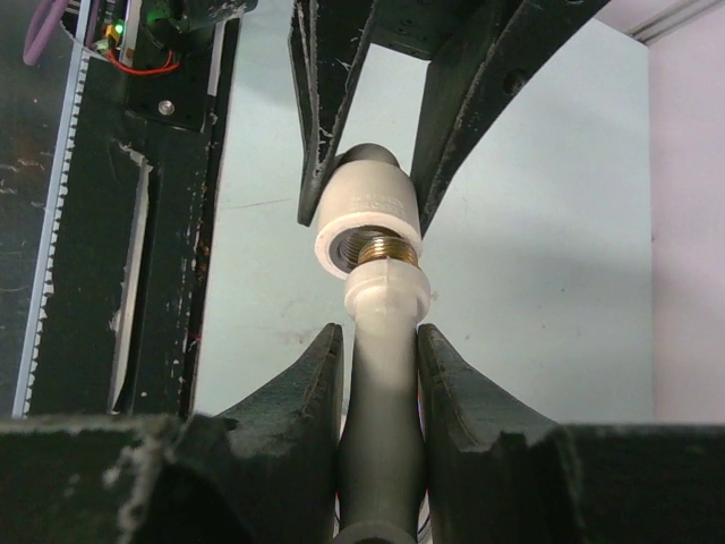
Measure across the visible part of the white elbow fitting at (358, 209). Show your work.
Physical size ≈ 3.5 cm
Edge pixels: (317, 223), (414, 191)
Size in pixels = √((414 - 317)² + (223 - 191)²) = 102 px
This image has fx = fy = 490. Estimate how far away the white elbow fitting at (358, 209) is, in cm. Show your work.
Depth = focal length × physical size / size in pixels = 490 × 3.5 / 102 = 16.8 cm
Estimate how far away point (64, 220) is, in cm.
42.8
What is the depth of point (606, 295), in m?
0.759
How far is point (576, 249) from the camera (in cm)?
73.7
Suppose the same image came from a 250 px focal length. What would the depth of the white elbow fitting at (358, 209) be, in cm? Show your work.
Depth = focal length × physical size / size in pixels = 250 × 3.5 / 102 = 8.6 cm
